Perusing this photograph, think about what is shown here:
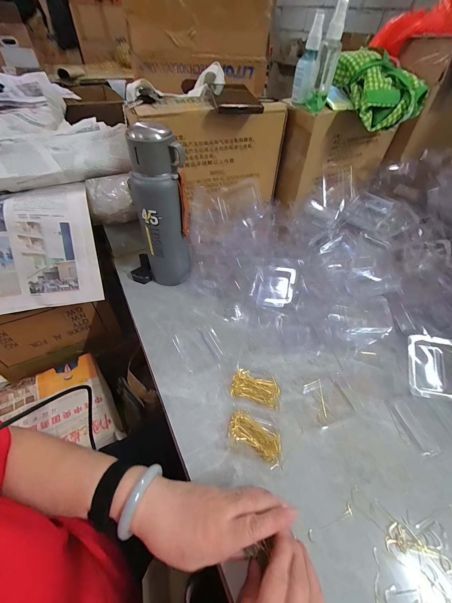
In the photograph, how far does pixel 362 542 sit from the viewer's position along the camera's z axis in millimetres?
281

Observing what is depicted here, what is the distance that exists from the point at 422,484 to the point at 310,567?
0.182 metres

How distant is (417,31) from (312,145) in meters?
0.333

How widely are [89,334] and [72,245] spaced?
34.6 cm

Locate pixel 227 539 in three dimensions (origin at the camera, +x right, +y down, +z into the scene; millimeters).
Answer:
(1, 223, 237)

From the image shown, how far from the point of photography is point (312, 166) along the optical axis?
526mm

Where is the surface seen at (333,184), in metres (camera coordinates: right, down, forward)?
(0.249, -0.271, 0.588)

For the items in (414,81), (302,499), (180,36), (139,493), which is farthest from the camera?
(180,36)

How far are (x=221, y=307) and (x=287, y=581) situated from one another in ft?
1.216

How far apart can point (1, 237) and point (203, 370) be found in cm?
41.0

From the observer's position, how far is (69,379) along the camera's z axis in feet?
2.208

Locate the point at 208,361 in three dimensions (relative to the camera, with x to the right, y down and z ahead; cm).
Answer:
(-2.9, 10.0, 42.0)

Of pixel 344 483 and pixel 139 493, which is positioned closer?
pixel 139 493

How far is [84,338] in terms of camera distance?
735 mm

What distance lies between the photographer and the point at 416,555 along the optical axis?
0.277 metres

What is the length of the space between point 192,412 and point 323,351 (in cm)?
23.5

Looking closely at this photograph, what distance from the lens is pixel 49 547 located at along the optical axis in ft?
0.741

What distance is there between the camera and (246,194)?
523mm

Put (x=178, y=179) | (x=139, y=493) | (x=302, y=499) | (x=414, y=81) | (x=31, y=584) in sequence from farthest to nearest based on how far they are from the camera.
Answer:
(x=414, y=81) → (x=178, y=179) → (x=302, y=499) → (x=139, y=493) → (x=31, y=584)

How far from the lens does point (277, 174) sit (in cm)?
56.3

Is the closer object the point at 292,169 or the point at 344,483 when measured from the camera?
the point at 344,483

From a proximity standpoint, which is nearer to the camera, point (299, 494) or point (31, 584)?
point (31, 584)

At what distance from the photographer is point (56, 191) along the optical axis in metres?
0.479
